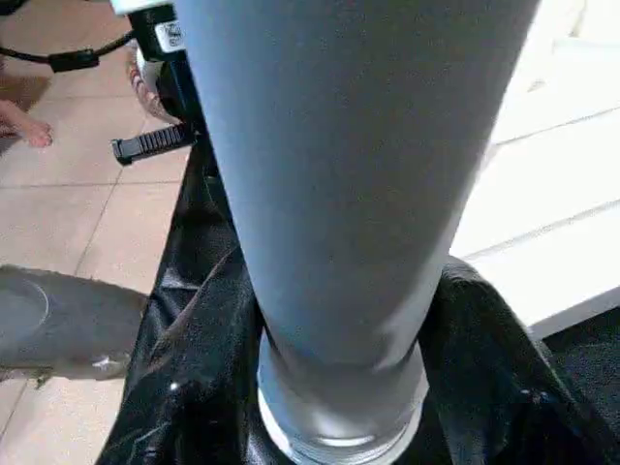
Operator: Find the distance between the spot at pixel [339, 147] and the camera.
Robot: 49 millimeters
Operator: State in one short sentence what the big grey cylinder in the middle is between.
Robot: The big grey cylinder is between two black gripper fingers.
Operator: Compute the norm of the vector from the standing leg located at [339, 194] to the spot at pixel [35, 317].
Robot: 507 millimeters
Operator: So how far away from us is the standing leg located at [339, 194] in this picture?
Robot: 53 millimeters
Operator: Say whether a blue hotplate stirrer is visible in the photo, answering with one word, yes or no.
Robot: No
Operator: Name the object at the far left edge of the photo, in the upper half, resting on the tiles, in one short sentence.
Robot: It is a person's bare foot.
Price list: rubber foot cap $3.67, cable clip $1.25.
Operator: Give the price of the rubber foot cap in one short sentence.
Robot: The rubber foot cap costs $3.67.
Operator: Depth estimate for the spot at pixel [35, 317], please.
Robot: 438 millimeters
